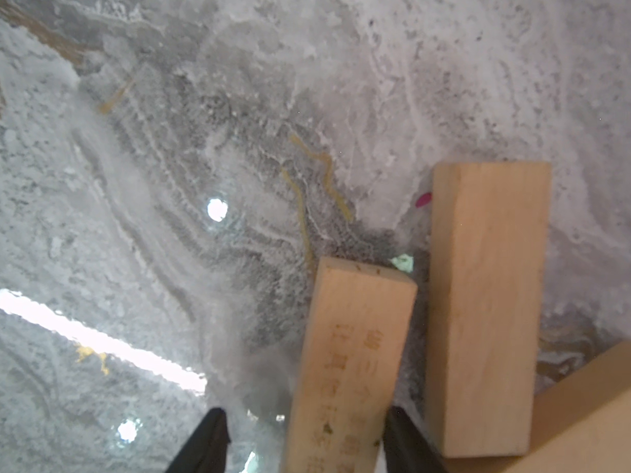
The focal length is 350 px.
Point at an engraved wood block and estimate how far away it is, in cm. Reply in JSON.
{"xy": [342, 399], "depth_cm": 9.0}
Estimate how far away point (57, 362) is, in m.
0.10
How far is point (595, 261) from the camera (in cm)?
10.5
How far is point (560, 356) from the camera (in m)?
0.11
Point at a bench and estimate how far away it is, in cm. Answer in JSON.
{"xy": [74, 144], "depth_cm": 9.5}
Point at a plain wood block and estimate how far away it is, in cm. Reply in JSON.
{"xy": [485, 303], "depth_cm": 9.0}
